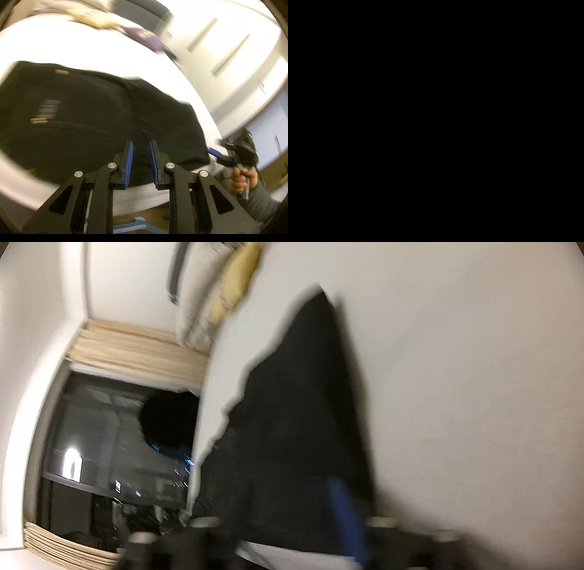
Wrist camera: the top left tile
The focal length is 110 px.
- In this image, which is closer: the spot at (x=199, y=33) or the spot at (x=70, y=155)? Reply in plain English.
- The spot at (x=70, y=155) is the nearer one.
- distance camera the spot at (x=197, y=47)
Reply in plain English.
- Roughly 5.4 feet.
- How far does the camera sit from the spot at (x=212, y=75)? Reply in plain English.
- Around 4.6 feet.
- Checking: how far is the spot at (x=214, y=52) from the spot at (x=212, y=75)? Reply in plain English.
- Roughly 1.5 feet.
